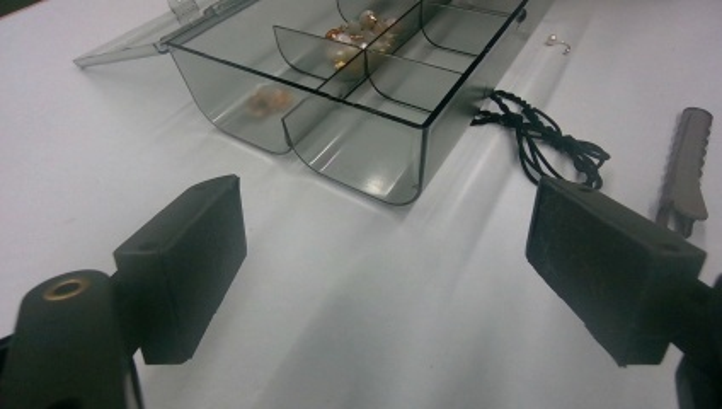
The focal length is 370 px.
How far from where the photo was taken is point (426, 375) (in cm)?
10.7

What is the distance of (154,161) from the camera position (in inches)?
6.91

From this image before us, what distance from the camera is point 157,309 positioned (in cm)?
6.8

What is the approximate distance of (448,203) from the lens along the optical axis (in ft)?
0.482

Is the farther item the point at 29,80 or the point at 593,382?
the point at 29,80

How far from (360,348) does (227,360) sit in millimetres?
41

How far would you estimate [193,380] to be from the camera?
0.110 m

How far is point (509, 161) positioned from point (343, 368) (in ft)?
0.359

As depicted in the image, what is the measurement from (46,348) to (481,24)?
8.54 inches

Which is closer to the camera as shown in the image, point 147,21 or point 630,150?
point 630,150

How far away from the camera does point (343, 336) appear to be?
11.6cm

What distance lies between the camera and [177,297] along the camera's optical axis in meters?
0.069

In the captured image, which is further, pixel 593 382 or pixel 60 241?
pixel 60 241

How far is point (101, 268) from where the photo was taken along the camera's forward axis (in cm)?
13.8

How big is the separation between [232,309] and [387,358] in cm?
5.4

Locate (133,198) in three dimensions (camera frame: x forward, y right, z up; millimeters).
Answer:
(161, -99, 3)

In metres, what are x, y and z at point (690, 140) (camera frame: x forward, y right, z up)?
(0.156, 0.140, 0.027)
